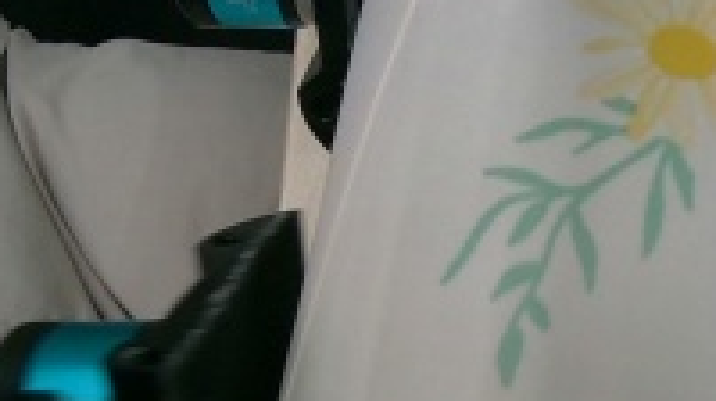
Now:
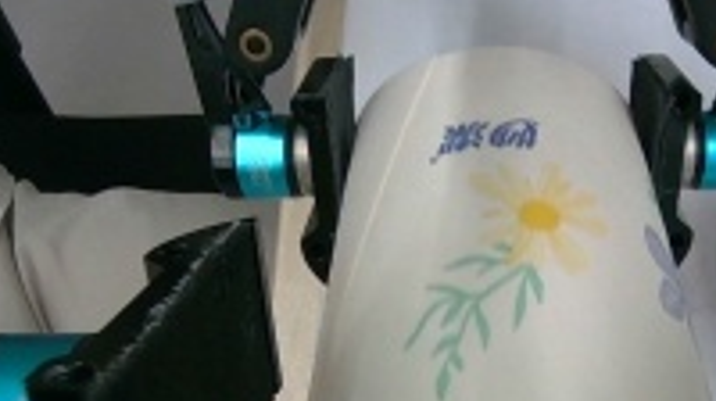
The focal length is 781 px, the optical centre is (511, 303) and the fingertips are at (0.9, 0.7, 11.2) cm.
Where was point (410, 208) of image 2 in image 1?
[460, 34]
